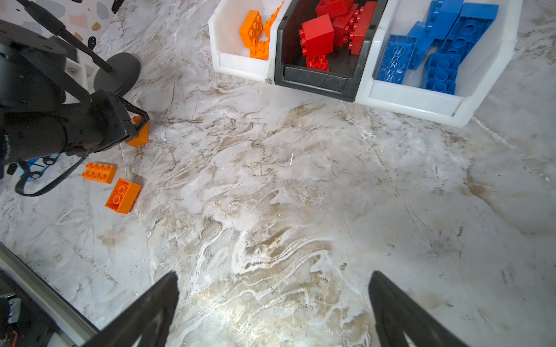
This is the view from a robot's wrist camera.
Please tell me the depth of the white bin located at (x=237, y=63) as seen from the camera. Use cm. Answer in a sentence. The white bin located at (x=237, y=63) lies at roughly 31.5 cm from the camera.
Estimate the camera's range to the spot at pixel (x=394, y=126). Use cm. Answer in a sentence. In camera coordinates, the spot at pixel (x=394, y=126) has a depth of 26.2 cm.
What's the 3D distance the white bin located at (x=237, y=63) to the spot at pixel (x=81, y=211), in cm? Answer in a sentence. The white bin located at (x=237, y=63) and the spot at pixel (x=81, y=211) are 38.0 cm apart.
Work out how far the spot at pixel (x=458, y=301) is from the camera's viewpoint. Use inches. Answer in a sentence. From the lens, the spot at pixel (x=458, y=301) is about 7.7 in away.
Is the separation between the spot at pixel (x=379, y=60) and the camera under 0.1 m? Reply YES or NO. NO
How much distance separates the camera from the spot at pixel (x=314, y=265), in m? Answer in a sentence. Seen from the camera, the spot at pixel (x=314, y=265) lies at a depth of 0.237 m.
